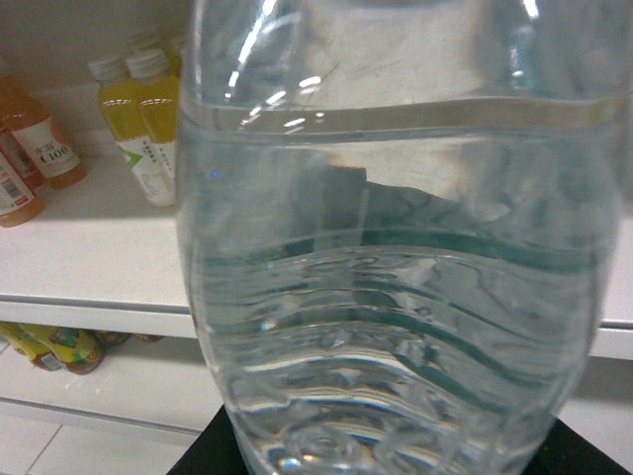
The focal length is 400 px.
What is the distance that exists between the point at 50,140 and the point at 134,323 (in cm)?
38.8

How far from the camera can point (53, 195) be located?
621 mm

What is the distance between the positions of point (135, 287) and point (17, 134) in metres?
0.372

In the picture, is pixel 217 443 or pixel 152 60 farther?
pixel 152 60

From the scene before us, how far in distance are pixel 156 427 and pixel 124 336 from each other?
0.211 m

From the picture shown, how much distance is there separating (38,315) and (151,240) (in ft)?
0.478

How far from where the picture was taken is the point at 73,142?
2.300 ft

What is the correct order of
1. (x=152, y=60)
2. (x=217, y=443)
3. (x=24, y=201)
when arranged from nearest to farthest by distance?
1. (x=217, y=443)
2. (x=152, y=60)
3. (x=24, y=201)

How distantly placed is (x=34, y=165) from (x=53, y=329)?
0.264 m

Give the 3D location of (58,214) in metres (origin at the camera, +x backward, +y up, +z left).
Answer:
(-0.568, 0.050, 0.388)

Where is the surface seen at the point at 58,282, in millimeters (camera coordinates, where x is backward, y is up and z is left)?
(-442, -39, 301)

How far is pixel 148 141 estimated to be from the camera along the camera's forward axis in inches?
18.31

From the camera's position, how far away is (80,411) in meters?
0.661

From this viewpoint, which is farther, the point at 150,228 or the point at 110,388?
the point at 110,388

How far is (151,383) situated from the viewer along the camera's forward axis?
672mm

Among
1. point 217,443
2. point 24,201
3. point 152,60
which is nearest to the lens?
point 217,443

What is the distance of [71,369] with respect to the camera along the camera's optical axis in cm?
69.3

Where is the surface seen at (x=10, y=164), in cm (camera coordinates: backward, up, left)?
(-54.7, 11.8, 44.2)

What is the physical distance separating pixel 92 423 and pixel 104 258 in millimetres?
363

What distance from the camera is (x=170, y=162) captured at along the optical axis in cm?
44.7

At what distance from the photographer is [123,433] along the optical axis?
2.082 feet

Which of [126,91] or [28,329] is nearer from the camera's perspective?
[126,91]

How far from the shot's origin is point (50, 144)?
0.600 meters
